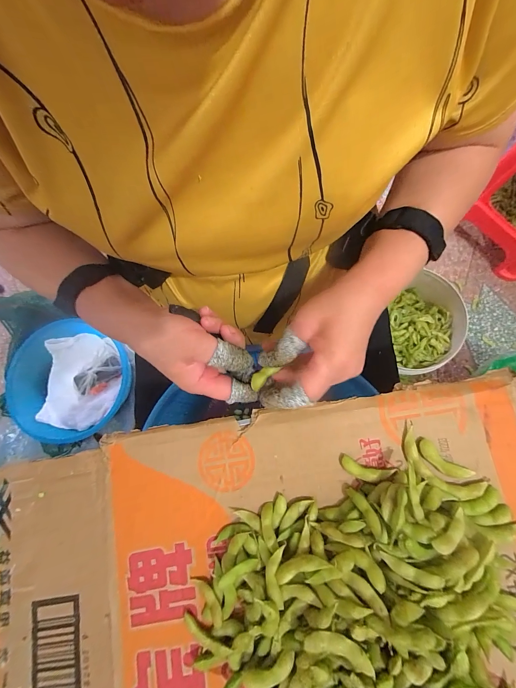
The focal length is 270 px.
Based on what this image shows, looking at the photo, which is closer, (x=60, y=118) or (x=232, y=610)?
(x=60, y=118)

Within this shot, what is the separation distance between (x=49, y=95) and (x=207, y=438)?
0.27 m

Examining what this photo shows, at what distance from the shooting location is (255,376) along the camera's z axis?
0.26 m

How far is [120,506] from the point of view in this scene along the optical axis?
26.5 centimetres

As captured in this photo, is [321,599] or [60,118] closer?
[60,118]

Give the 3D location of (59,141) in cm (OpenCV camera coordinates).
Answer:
(-12.0, -12.3, 16.6)

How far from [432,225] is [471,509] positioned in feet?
0.83

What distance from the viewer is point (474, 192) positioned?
10.04 inches

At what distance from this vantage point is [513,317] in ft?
3.35

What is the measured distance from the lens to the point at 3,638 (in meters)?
0.26

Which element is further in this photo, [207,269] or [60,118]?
[207,269]

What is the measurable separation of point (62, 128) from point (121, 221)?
57 mm

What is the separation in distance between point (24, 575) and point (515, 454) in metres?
0.47

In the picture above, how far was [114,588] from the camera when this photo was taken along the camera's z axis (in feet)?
0.82

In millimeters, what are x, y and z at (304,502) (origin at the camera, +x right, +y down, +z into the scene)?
(43, 147, 255)

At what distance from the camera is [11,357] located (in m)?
0.97

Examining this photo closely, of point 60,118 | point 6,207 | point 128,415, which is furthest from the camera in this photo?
point 128,415

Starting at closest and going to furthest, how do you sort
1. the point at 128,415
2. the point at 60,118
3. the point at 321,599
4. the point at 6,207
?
the point at 60,118
the point at 321,599
the point at 6,207
the point at 128,415

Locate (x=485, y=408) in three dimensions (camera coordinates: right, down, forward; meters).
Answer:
(0.217, 0.062, 0.260)

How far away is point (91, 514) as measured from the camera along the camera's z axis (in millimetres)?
267

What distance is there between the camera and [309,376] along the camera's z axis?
22.3cm

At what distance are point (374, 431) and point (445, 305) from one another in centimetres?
67.4

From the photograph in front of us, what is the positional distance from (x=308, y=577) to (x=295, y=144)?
313 mm
